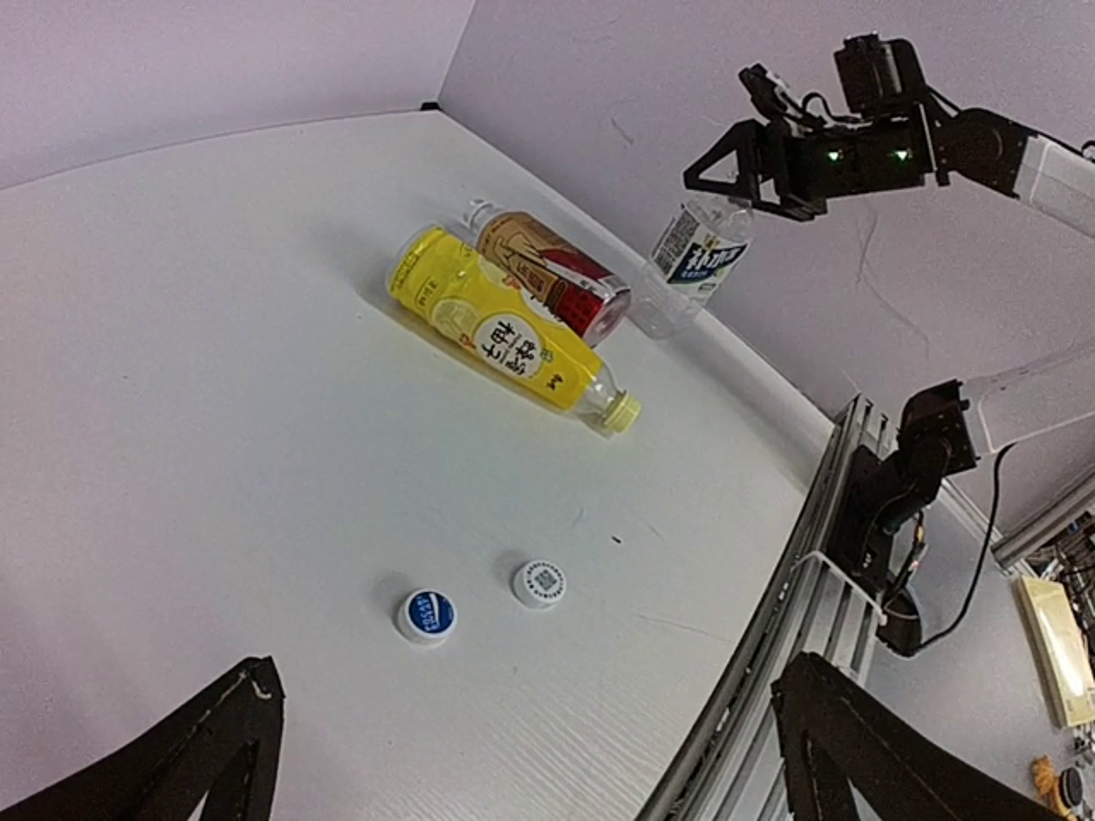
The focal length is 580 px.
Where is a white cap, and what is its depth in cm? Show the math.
Position in the image: (538, 582)
Opposite edges: (522, 567), (557, 602)
Size in pixels = sqrt((557 - 522)^2 + (602 - 567)^2) = 49 px
True size: about 3.0 cm
Depth = focal length * true size / size in pixels = 580 * 3.0 / 49 = 35.5 cm
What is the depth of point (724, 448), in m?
0.510
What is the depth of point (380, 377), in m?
0.407
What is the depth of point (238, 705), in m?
0.077
